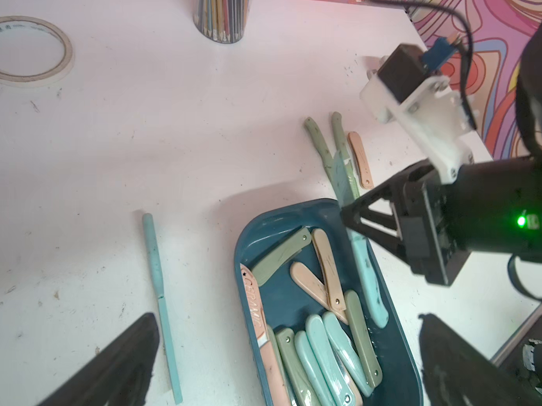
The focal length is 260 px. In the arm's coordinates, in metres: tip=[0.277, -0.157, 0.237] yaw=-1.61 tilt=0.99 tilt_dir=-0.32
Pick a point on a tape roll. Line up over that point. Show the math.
Tape roll: at (20, 48)
Going straight down, the gripper lands at: (206, 323)
Offset right in the image ~ -0.247 m
Offset up in the image ~ 0.269 m
Image right, in the arm's axes = (cos(yaw), sin(yaw)) = (cos(-1.61), sin(-1.61)) = (-0.039, -0.999)
Image up, in the arm's axes = (-sin(yaw), cos(yaw)) = (0.999, -0.039)
Move = offset right * image right + offset up * image up = -0.247 * (-0.039, -0.999) + 0.269 * (0.999, -0.039) = (0.278, 0.236) m
Target = tip + move = (0.277, -0.157) + (0.278, 0.236) = (0.555, 0.079) m
Distance to move = sqrt(0.278**2 + 0.236**2) = 0.365 m
Lined up to begin with (within 0.02 m)? 0.365 >= 0.02, so no
